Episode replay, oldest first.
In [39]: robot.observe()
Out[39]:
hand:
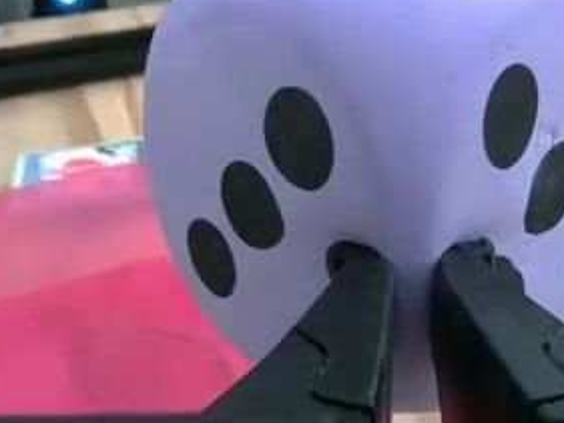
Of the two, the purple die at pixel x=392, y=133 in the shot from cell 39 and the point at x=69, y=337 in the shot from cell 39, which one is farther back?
point at x=69, y=337 in the shot from cell 39
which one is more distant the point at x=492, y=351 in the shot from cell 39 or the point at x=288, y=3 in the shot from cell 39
point at x=288, y=3 in the shot from cell 39
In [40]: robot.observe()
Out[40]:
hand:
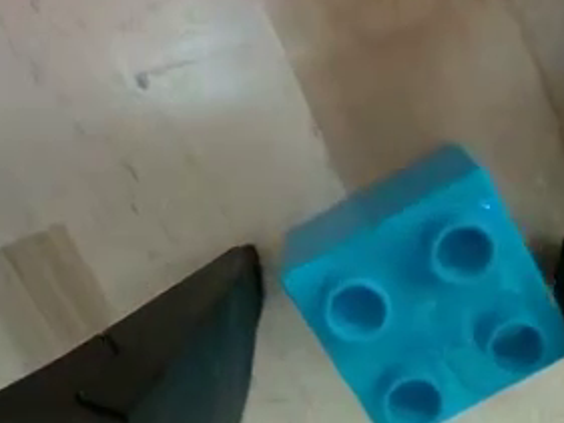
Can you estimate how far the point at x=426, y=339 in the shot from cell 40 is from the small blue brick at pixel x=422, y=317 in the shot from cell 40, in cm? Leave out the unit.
0.3
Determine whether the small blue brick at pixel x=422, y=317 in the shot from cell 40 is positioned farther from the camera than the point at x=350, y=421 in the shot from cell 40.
Nope.
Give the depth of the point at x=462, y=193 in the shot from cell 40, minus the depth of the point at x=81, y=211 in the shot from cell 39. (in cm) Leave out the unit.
-30.8
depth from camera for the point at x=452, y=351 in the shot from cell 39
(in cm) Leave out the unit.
9.0
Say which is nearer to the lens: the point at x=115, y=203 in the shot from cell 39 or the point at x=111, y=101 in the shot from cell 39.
point at x=115, y=203 in the shot from cell 39
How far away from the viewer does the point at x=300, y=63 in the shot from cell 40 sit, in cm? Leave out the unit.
10.0
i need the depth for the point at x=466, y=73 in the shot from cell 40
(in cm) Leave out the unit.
9.9
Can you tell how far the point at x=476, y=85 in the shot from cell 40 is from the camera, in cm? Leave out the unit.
9.9
